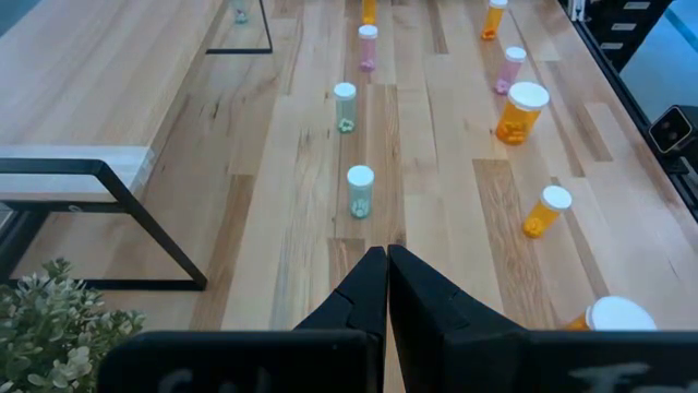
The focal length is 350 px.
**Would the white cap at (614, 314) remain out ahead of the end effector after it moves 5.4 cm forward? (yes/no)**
Yes

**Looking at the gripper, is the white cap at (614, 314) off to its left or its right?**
Right

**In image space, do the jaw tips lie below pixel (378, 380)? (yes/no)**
No

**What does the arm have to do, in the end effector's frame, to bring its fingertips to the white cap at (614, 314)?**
Right: 18.8 cm, down: 11.8 cm, forward: 12.4 cm

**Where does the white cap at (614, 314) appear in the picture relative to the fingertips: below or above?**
Below

